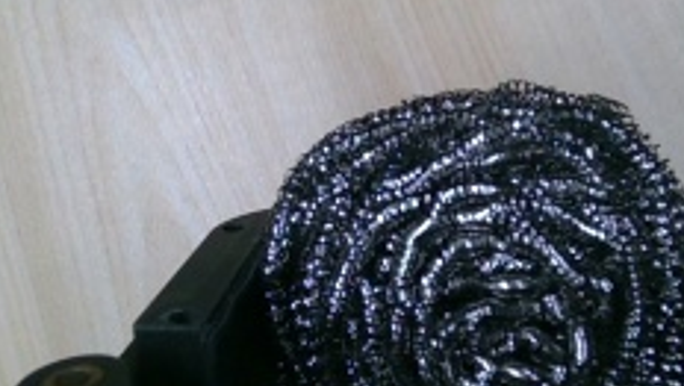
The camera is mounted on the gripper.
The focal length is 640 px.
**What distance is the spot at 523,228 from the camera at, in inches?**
~2.3 inches

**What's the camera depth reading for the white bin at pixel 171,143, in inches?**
not in view

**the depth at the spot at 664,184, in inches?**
~2.4 inches

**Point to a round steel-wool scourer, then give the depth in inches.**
490,307, 2.4 inches

